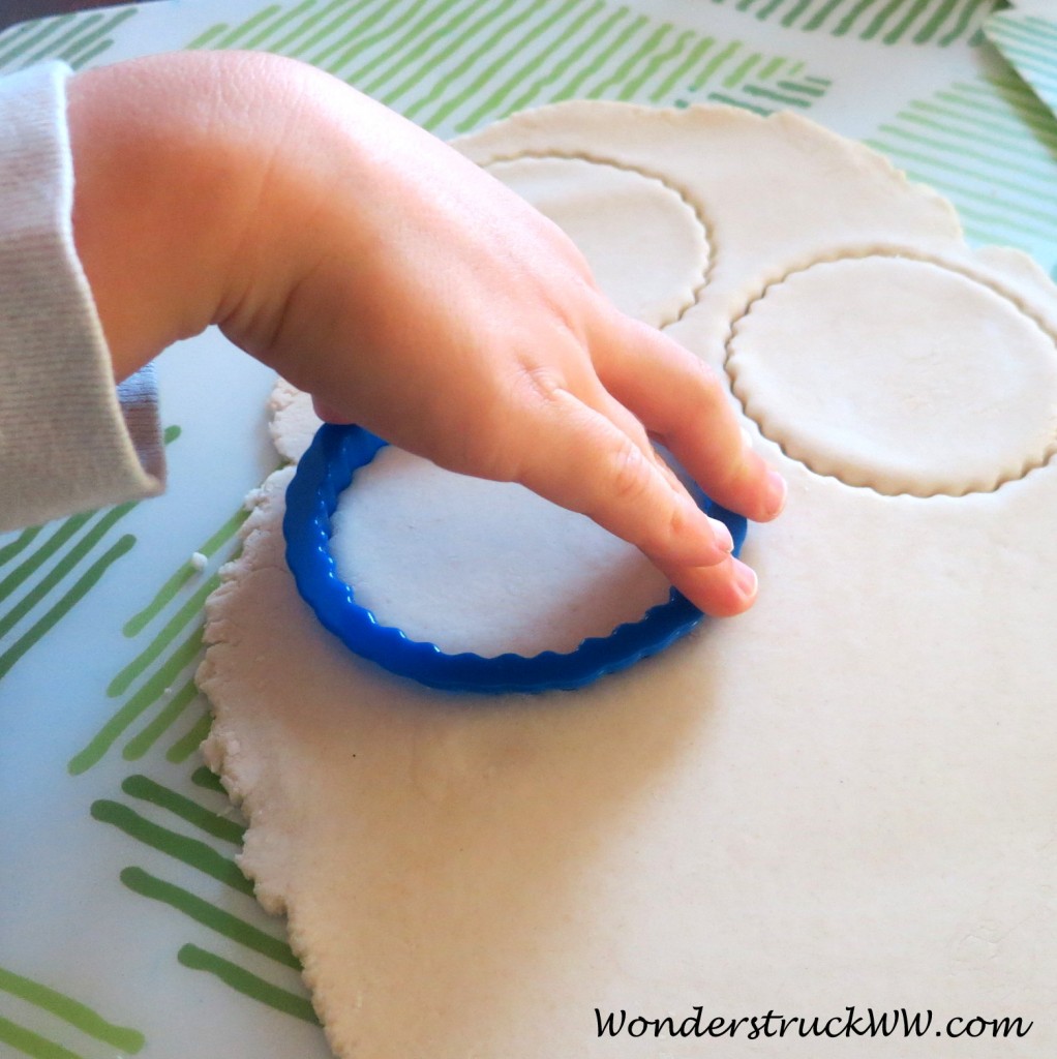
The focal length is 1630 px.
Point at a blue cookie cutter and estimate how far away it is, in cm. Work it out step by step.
Location: (423, 656)
Opposite edges: (282, 532), (655, 653)
Apparent span = sqrt((655 - 282)^2 + (653 - 532)^2) = 392 px
Physical span: about 7.0 cm
Distance = focal length * physical span / apparent span = 1630 * 7.0 / 392 = 29.1 cm
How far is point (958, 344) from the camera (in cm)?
33.7
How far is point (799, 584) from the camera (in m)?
0.30
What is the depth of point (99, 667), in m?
0.31
